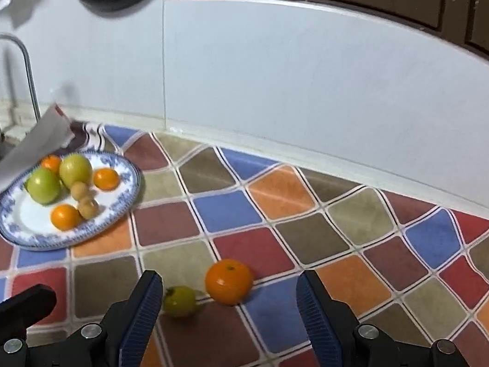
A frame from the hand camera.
<question>For a robot that picked up the orange at (x=229, y=280), which way would it carry it to reach the plate at (x=23, y=221), left or right in the frame?</question>
<answer>Left.</answer>
<question>Is the orange at (x=229, y=280) narrow enough relative to a 7 centimetres gripper opening? Return a boolean.</question>
<answer>True</answer>
<question>In terms of the image's left and right, which way does the orange at (x=229, y=280) go to reach the large green fruit at (x=75, y=169)?</question>
<answer>Left.</answer>
<question>The orange at (x=229, y=280) remains still. In the picture, must the large green fruit at (x=75, y=169) travel down or up to get to it?</question>
<answer>Down.</answer>
<question>As seen in the frame, should the plate at (x=23, y=221) be carried up or down to reach the orange at (x=229, y=280)?</question>
<answer>Down.</answer>
<question>To get to the large green fruit at (x=75, y=169), which way along the depth axis does the orange at (x=229, y=280) move, closer to the camera or farther from it?</question>
<answer>Farther.</answer>
